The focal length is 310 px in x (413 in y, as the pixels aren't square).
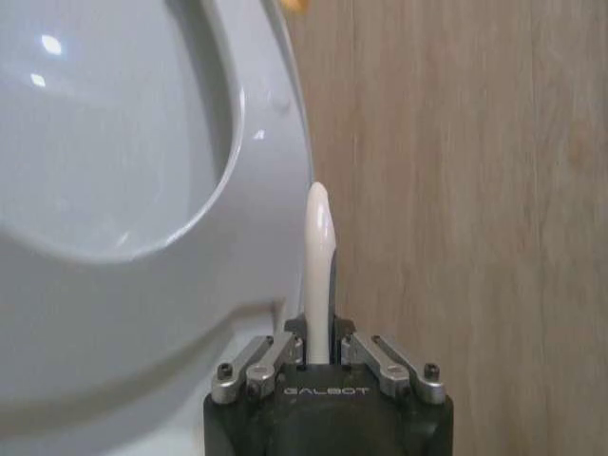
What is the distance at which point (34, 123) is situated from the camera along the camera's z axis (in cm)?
23.6

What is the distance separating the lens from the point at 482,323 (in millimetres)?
489

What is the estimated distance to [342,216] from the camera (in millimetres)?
667

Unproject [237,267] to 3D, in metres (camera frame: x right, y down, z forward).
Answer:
(-0.062, 0.025, 0.274)

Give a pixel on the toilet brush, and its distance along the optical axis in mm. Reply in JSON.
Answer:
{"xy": [321, 266], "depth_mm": 182}

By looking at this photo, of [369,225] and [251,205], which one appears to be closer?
[251,205]

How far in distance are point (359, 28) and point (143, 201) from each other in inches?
21.83

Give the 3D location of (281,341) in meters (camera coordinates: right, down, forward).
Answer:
(-0.013, 0.041, 0.152)

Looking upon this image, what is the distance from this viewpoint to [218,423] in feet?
0.359

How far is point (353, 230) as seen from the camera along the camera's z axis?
2.117 ft

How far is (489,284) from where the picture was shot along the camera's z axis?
48.4cm

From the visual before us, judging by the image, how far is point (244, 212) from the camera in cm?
27.7

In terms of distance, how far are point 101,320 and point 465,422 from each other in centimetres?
52.9

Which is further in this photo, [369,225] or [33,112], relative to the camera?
[369,225]

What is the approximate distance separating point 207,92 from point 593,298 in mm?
514

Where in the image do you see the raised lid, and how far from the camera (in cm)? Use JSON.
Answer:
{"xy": [95, 143], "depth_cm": 26.2}

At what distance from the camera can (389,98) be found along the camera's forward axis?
607 mm

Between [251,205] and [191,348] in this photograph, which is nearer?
[191,348]

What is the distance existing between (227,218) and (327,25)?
0.586m
